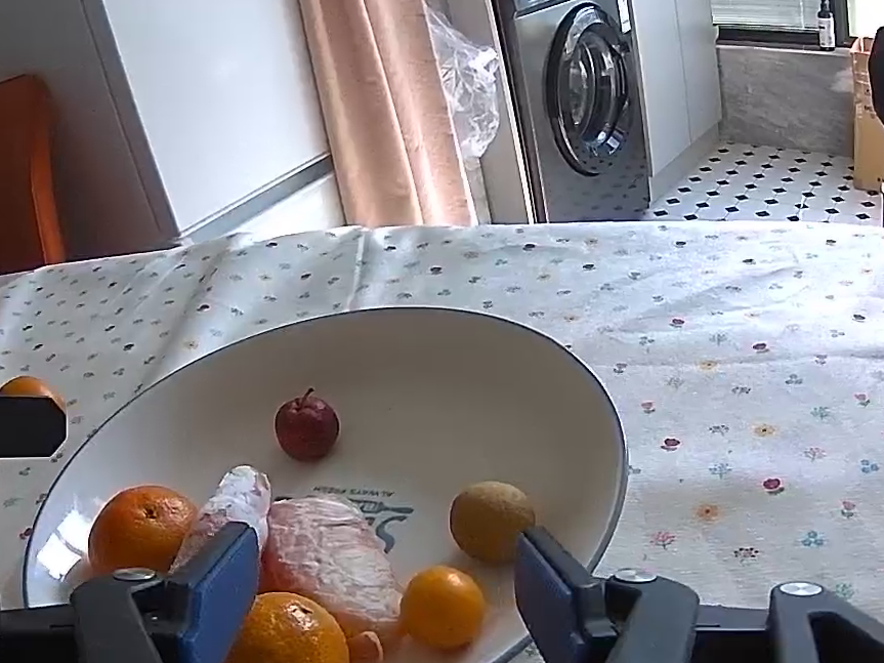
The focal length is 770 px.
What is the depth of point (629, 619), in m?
0.08
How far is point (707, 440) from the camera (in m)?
0.27
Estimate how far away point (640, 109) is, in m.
2.00
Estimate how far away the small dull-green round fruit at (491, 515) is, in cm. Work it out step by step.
Physical size ≈ 2.6 cm
Edges: (471, 556), (507, 484)
Size in the image = √((507 − 471)² + (556 − 484)²) = 80 px
Distance = focal length × physical size / size in the image = 770 × 2.6 / 80 = 25.0 cm
